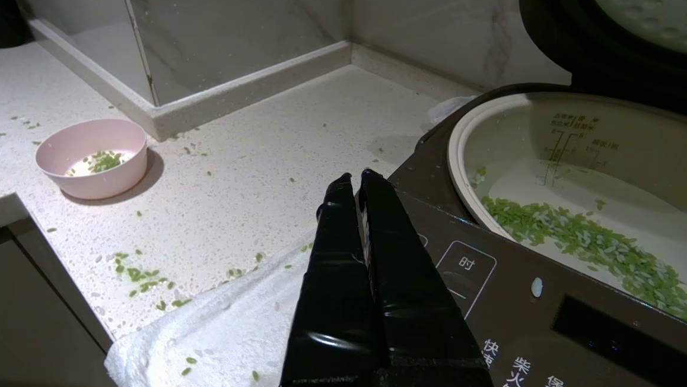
Operator: Tell me the distance between the pot at column 544, row 140 and the spot at column 569, row 254. In cm, please.
Robot: 10.4
Operator: Tell me the distance between the camera and the pot at column 544, row 140. In cm, please.
Robot: 35.3
Operator: which one is more distant the rice cooker at column 521, row 320 or the spot at column 654, row 190
Robot: spot at column 654, row 190
Operator: Distance of the spot at column 569, row 254 from the lens, in cm?
Robot: 32.9
Operator: checking depth order, the spot at column 196, row 181 or the spot at column 536, row 141 nearer the camera?
Robot: spot at column 536, row 141
Operator: Which sits in front relative to the camera, the spot at column 124, row 104 or the spot at column 53, row 228?
Robot: spot at column 53, row 228
